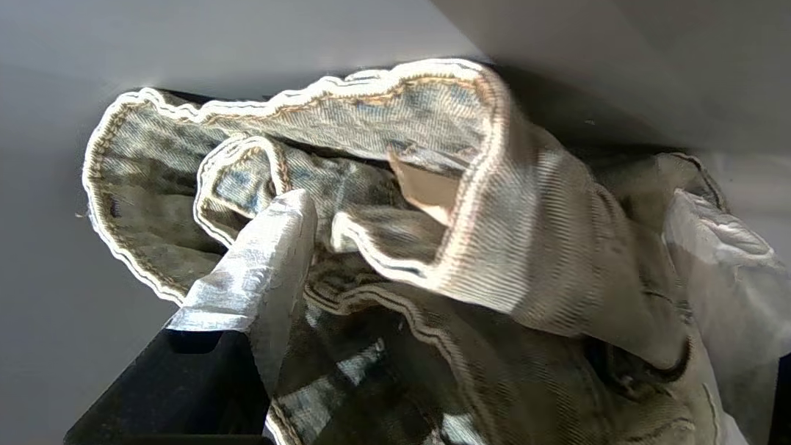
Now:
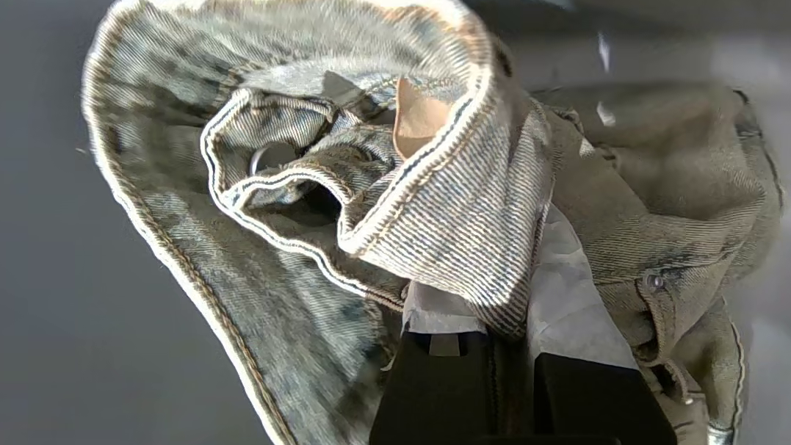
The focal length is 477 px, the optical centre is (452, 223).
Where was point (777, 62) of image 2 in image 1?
[740, 171]
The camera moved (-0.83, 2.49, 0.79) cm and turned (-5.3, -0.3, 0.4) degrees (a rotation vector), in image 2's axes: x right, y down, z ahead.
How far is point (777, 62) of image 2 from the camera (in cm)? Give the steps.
In image 1: (740, 171)
Lens distortion: small
Without the rotation = (740, 171) rotated by (5.3, 0.3, -0.4) degrees = (747, 123)
Shift in y = 123 - 62 = 61 px
Pixels from centre = 123 - 223 = -100 px
Depth = (focal length * move down - pixels from centre * move ahead) / shift = (477 * 2.49 - (-100) * 0.79) / 61 = (1187.73 - (-79)) / 61 = 1266.73 / 61 = 20.8 cm
